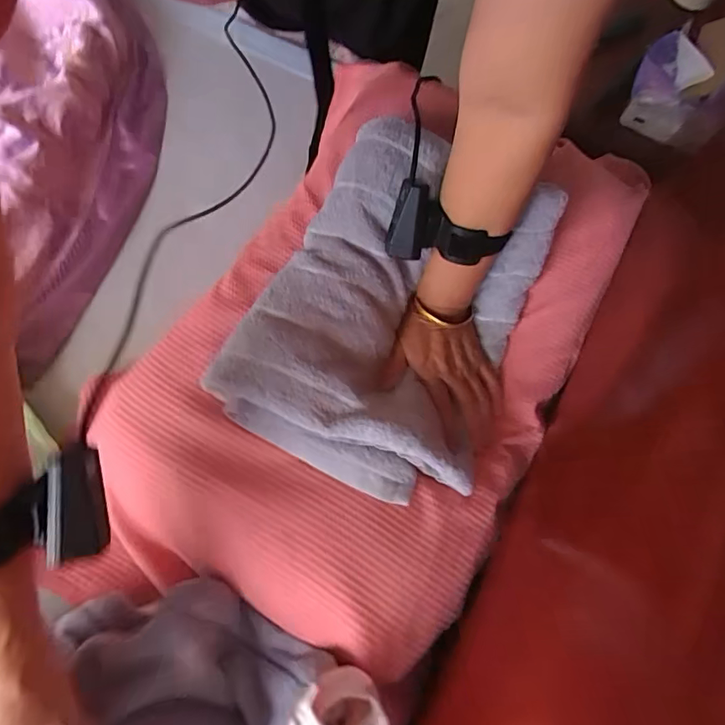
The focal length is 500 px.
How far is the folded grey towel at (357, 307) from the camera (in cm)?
47.0
